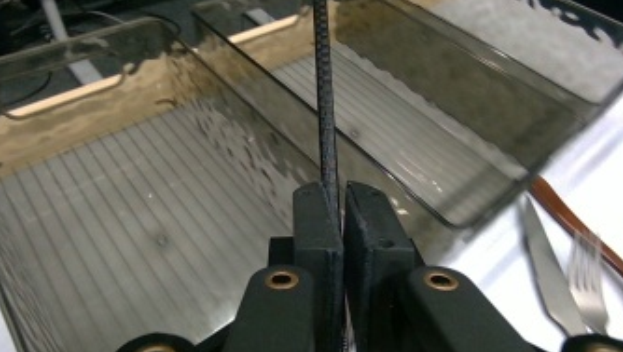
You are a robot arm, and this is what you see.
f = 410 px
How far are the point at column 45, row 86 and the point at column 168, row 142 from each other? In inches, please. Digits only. 3.6
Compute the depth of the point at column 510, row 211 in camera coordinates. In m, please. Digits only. 0.315
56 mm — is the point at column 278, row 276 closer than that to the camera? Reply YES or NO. NO
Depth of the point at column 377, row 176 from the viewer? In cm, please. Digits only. 22.8
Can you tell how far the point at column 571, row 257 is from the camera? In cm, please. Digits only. 29.4
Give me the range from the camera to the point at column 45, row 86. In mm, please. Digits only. 278
